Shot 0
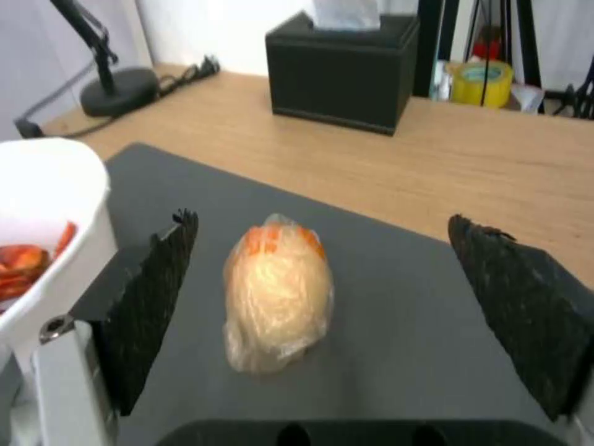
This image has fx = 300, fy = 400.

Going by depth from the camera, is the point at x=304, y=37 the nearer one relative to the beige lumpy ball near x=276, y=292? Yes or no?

No

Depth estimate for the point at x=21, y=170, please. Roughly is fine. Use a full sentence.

The point at x=21, y=170 has a depth from the camera of 28 cm.

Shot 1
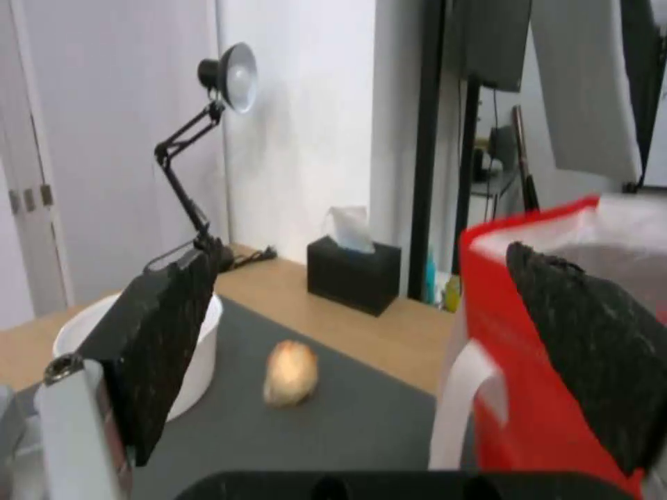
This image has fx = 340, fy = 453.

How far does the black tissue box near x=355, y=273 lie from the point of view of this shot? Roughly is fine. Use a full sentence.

The black tissue box near x=355, y=273 has a depth from the camera of 77 cm.

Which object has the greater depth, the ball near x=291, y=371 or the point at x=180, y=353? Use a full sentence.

Of the pair the ball near x=291, y=371 and the point at x=180, y=353, the one farther out is the ball near x=291, y=371.

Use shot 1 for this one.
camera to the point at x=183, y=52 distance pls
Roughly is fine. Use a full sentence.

Along the camera's viewing axis, the point at x=183, y=52 is 114 cm out.

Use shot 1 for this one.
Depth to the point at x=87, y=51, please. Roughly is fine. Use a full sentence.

Looking through the camera, the point at x=87, y=51 is about 99 cm away.

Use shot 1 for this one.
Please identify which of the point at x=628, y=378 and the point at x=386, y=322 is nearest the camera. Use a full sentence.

Comparing how far the point at x=628, y=378 and the point at x=386, y=322 are from the camera, the nearer is the point at x=628, y=378.

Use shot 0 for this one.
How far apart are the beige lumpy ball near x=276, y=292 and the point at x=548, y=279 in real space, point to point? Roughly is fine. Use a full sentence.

The estimated distance from the point at x=548, y=279 to the beige lumpy ball near x=276, y=292 is 15 cm.

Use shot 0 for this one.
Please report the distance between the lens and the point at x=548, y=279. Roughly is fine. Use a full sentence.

Relative to the camera, the point at x=548, y=279 sits at a depth of 8 cm.

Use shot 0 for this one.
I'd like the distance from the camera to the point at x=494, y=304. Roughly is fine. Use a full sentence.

Relative to the camera, the point at x=494, y=304 sits at a depth of 10 cm.

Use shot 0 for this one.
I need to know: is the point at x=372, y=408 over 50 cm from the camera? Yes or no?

No

